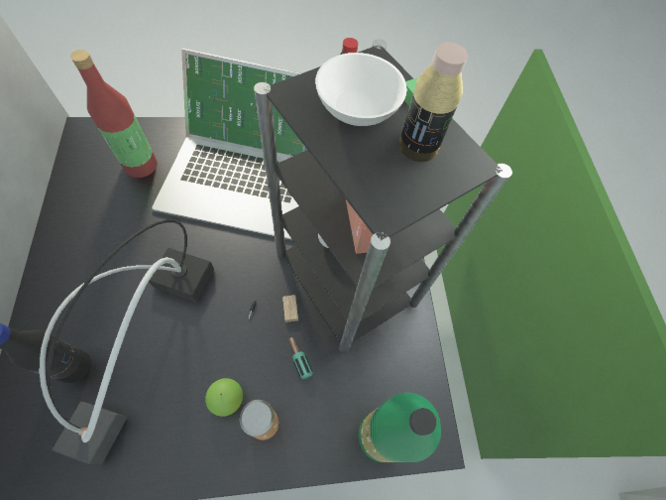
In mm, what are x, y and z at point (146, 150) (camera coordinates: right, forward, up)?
(-419, 949, 224)

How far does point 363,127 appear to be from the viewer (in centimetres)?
49.7

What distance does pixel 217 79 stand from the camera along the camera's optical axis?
95.4 cm

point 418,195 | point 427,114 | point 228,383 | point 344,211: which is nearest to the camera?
point 427,114

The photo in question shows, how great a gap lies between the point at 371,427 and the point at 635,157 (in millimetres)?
2213

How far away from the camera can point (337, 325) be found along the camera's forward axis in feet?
2.793

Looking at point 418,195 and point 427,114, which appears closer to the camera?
point 427,114

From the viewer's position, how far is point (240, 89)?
95.8 cm

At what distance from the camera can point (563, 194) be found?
0.895 meters

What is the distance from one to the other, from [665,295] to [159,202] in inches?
78.46

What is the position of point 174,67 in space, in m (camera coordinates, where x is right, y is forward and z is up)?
(-0.801, 2.137, 0.924)

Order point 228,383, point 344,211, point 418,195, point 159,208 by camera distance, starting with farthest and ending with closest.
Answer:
1. point 159,208
2. point 228,383
3. point 344,211
4. point 418,195

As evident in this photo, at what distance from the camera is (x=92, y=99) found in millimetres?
805

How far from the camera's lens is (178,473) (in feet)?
2.372

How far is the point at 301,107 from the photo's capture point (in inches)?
19.88

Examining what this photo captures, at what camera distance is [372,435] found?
23.91 inches

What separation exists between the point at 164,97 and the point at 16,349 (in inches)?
67.09

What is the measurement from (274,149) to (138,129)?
1.495 feet

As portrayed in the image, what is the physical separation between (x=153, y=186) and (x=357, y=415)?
2.256ft

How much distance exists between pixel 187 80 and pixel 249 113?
153 millimetres

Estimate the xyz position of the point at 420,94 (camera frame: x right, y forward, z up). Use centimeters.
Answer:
(8.7, 40.5, 15.3)

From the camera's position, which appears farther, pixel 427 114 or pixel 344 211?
pixel 344 211

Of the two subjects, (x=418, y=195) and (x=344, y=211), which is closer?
(x=418, y=195)
